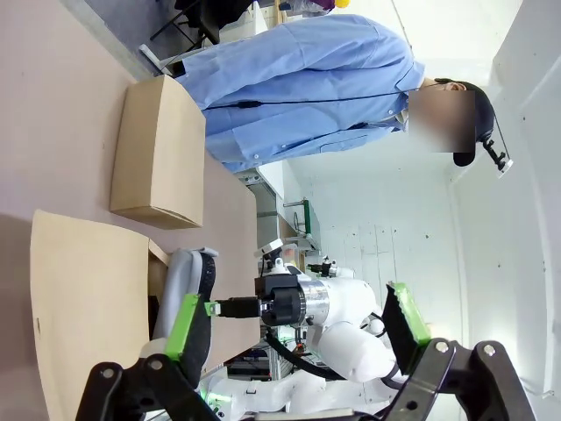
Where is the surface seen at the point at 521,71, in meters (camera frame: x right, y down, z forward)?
(1.879, -1.121, 1.781)

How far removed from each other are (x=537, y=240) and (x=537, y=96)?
3.573 feet

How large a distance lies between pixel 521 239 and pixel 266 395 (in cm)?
239.4

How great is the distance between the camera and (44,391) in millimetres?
210

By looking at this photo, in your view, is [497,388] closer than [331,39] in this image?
Yes

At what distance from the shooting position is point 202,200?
613 mm

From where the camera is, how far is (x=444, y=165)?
350.6 centimetres

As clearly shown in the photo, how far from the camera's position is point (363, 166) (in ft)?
11.838

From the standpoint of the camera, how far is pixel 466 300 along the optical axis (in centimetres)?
312.9

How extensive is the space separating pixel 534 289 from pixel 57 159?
112.29 inches

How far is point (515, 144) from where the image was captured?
2.083 m

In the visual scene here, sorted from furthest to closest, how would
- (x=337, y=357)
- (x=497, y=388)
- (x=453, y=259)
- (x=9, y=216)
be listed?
(x=453, y=259) > (x=337, y=357) > (x=9, y=216) > (x=497, y=388)

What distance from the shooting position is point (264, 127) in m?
0.809

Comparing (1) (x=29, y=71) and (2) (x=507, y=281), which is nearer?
(1) (x=29, y=71)

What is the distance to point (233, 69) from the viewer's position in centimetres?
67.5

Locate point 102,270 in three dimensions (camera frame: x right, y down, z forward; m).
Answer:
(-0.212, 0.066, 0.336)

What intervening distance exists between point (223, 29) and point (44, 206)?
210.9cm

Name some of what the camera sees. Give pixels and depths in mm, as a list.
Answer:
- pouch [180, 272]: 498 mm
